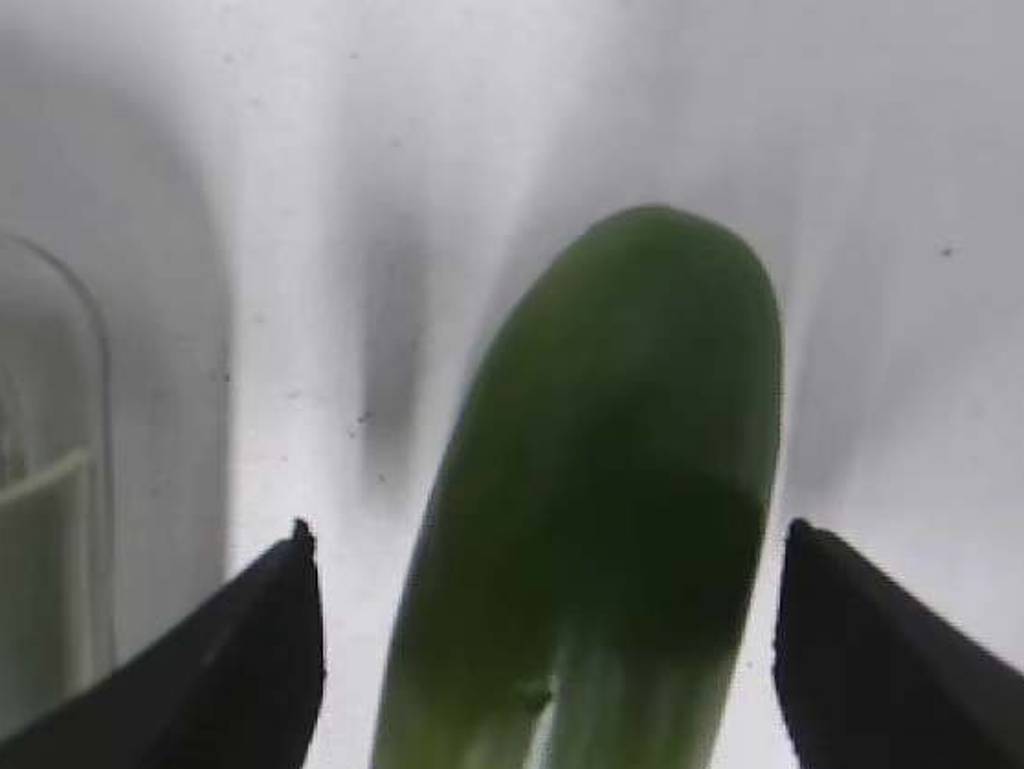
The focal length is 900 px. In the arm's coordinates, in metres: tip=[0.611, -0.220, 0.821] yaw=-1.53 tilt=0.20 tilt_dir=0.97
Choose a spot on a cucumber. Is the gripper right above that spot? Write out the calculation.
Cucumber: at (580, 588)
Spot straight below the gripper: (548, 596)
Offset right in the image: about 0.005 m
Offset up in the image: about 0.004 m
Image right, in the arm's axes = (cos(yaw), sin(yaw)) = (cos(-1.53), sin(-1.53)) = (0.041, -0.999)
Image up, in the arm's axes = (-sin(yaw), cos(yaw)) = (0.999, 0.041)
Move = offset right * image right + offset up * image up = 0.005 * (0.041, -0.999) + 0.004 * (0.999, 0.041) = (0.004, -0.005) m
Target = tip + move = (0.611, -0.220) + (0.004, -0.005) = (0.615, -0.225) m
Length of the move = sqrt(0.004^2 + (-0.005)^2) = 0.006 m
Lined up (within 0.02 m)? 0.006 < 0.02, so yes
